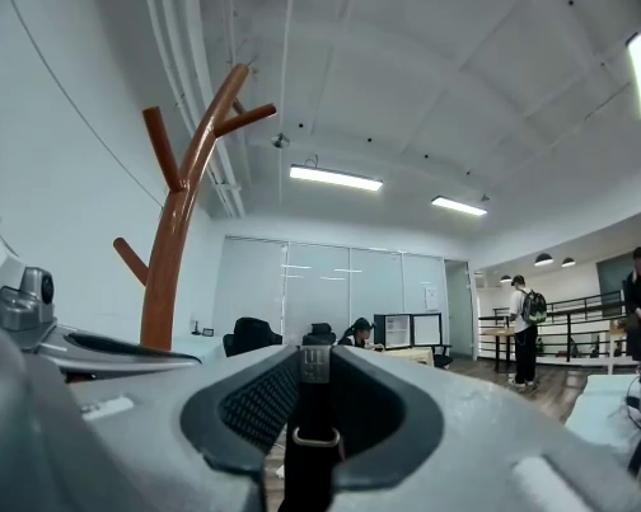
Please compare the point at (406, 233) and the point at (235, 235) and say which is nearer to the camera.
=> The point at (235, 235) is closer.
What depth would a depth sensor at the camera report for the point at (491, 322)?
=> 11.4 ft from the camera.
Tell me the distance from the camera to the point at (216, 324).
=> Close to 8.6 ft.
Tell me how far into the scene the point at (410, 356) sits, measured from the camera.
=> About 6.9 ft.
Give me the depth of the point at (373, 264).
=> That's 11.3 ft.
